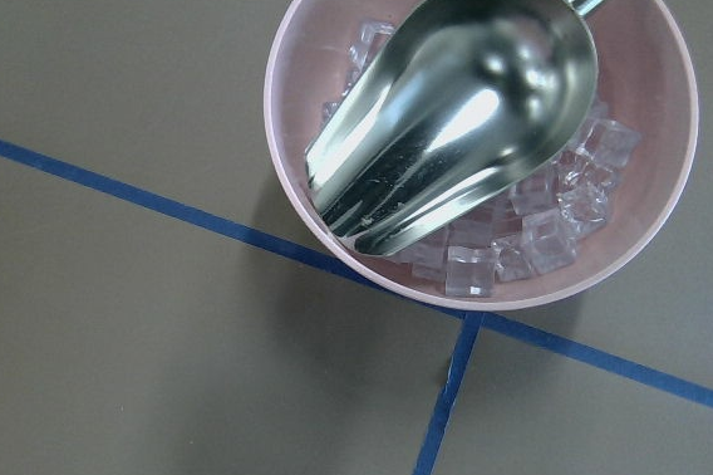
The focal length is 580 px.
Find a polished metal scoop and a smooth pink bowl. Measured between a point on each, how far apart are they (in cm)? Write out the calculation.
Polished metal scoop: at (480, 88), depth ~ 28.4 cm
Smooth pink bowl: at (647, 84), depth ~ 29.4 cm
Difference across the image ~ 8.8 cm
Depth difference = 29.4 - 28.4 = 1.0 cm
Total distance = sqrt(difference across the image**2 + depth difference**2) = sqrt(8.8**2 + 1.0**2) = 8.9 cm
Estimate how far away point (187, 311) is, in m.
0.35
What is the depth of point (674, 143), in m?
0.27
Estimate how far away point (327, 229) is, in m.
0.30
